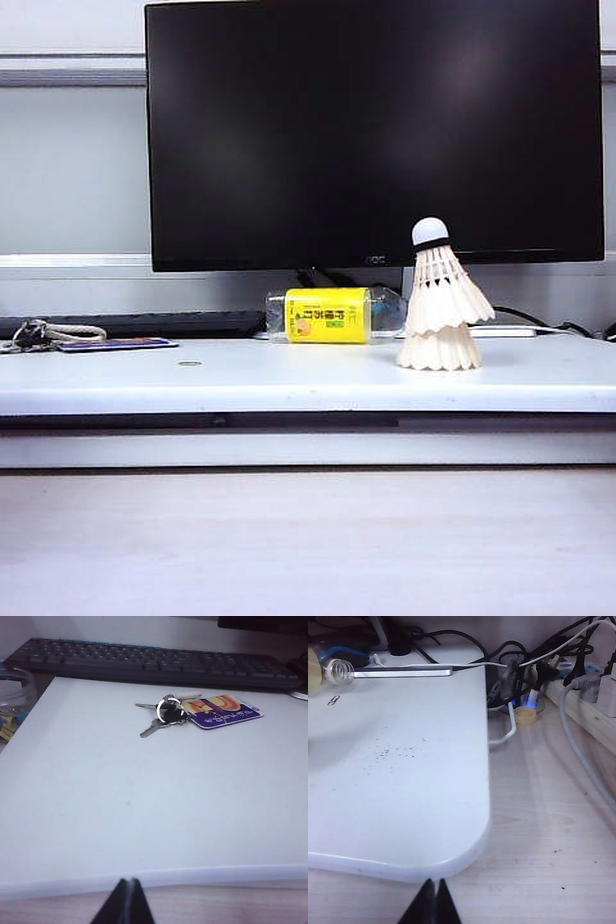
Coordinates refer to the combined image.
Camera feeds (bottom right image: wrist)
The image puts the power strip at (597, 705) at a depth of 36.8 cm.
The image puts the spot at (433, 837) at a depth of 20.1 cm.
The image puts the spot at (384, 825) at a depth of 21.2 cm.
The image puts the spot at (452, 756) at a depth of 27.2 cm.
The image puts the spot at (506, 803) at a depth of 29.8 cm.
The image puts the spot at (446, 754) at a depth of 27.4 cm.
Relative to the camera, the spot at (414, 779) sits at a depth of 25.0 cm.
